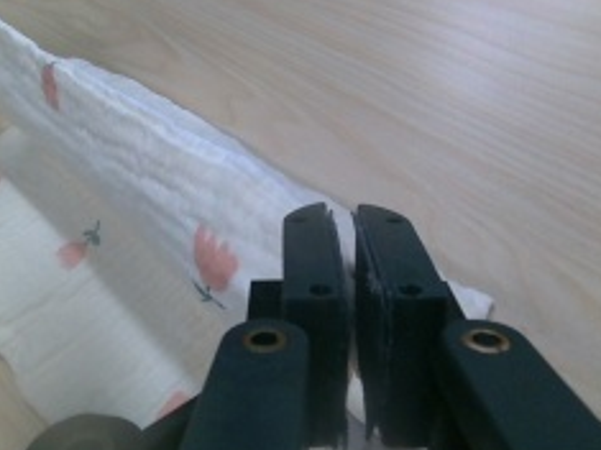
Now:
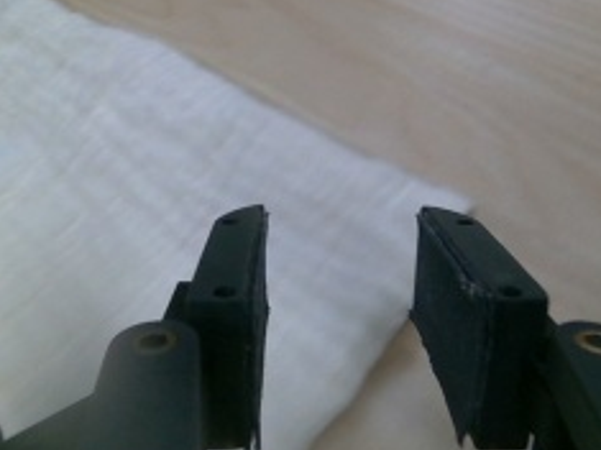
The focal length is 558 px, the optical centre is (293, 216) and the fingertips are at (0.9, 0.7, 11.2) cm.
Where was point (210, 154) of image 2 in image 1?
[269, 236]
